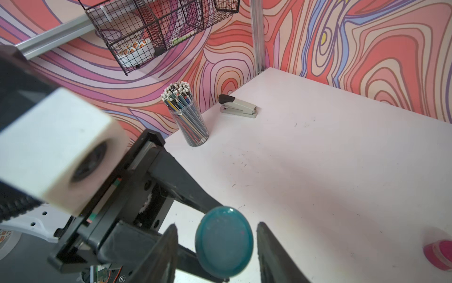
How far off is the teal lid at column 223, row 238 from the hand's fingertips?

around 8 millimeters

